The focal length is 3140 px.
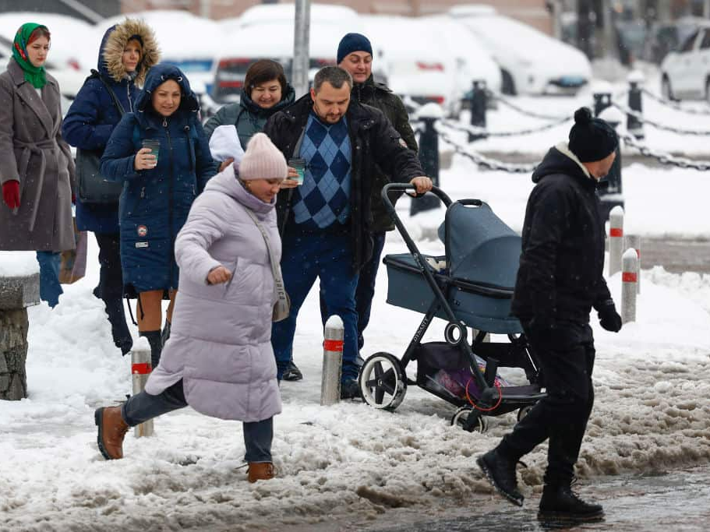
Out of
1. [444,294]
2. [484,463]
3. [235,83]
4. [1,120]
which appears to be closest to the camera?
[484,463]

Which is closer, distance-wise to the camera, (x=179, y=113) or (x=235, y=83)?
(x=179, y=113)

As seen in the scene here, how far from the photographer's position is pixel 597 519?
13.0m

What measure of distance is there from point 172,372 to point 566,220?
1.89 meters

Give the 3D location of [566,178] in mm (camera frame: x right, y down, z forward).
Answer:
(865, -356, 12800)

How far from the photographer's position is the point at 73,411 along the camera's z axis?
16183mm

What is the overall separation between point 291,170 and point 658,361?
15.0 feet

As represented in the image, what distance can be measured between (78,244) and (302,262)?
5.26 meters

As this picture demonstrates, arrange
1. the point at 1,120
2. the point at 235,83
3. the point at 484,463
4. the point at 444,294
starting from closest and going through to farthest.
the point at 484,463 < the point at 444,294 < the point at 1,120 < the point at 235,83

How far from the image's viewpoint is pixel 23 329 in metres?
16.3

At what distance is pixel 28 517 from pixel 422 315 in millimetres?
9703

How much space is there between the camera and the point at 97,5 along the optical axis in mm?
74231

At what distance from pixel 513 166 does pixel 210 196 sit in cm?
2230

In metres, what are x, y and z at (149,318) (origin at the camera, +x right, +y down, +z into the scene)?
(-1.13, 0.29, 17.22)

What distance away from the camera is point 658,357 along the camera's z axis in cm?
1980

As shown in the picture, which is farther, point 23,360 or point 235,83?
point 235,83

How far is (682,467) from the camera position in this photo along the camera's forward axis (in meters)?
15.0

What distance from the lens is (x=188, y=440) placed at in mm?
14560

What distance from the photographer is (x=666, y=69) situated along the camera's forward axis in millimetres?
64958

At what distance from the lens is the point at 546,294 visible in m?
12.6

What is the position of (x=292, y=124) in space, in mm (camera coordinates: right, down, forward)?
(-326, -742, 16405)

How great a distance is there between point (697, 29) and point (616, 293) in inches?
1597

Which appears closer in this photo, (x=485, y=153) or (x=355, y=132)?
(x=355, y=132)
